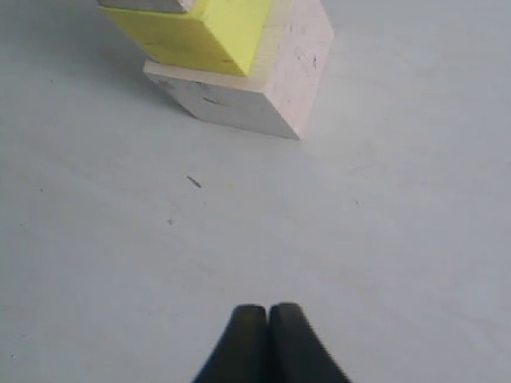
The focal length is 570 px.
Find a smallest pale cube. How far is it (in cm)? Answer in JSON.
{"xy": [268, 102], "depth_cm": 32.2}
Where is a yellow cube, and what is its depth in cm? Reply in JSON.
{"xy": [214, 37], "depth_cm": 27.7}
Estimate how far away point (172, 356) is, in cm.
37.4
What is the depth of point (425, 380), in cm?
31.8
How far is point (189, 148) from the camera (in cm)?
40.9
